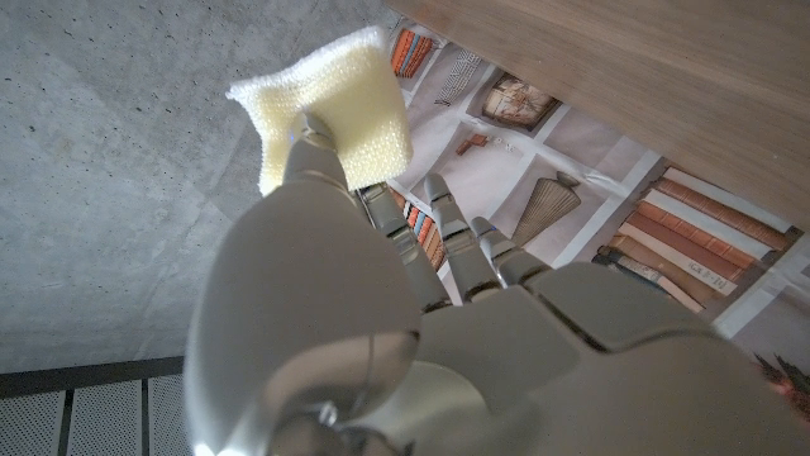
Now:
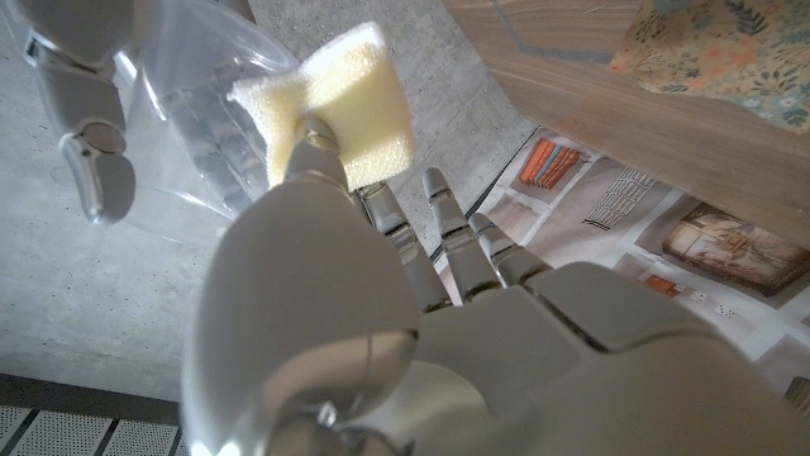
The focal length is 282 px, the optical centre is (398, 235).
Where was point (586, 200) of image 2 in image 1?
[436, 83]
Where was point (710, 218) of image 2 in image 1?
[508, 82]
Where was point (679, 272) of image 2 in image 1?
[489, 128]
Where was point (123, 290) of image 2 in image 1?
out of view
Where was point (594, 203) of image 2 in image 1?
[441, 84]
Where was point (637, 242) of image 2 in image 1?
[467, 111]
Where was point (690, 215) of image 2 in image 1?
[498, 83]
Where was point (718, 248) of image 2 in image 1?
[511, 106]
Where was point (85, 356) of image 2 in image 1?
out of view
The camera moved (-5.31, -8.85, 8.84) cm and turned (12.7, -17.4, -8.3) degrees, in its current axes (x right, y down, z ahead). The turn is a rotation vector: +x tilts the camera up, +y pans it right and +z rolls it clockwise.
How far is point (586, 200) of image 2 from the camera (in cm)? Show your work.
Match in image 1: (436, 83)
Lens distortion: small, but non-square pixels can throw off triangulation
Depth ≈ 59.2 cm
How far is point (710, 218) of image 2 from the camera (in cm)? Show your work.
Match in image 1: (508, 82)
Lens distortion: small, but non-square pixels can throw off triangulation
Depth ≈ 42.1 cm
